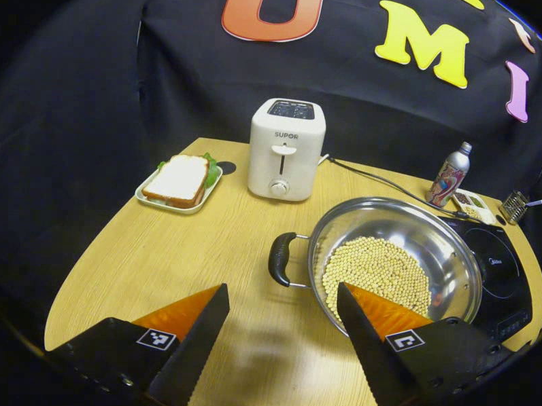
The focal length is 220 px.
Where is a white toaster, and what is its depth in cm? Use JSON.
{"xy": [286, 140], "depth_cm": 30.7}
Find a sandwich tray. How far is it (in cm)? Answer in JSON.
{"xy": [159, 204], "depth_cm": 31.0}
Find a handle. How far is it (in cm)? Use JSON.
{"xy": [277, 262], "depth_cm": 21.0}
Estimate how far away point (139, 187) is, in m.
0.316
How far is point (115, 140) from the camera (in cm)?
44.8
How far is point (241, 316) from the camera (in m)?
0.211
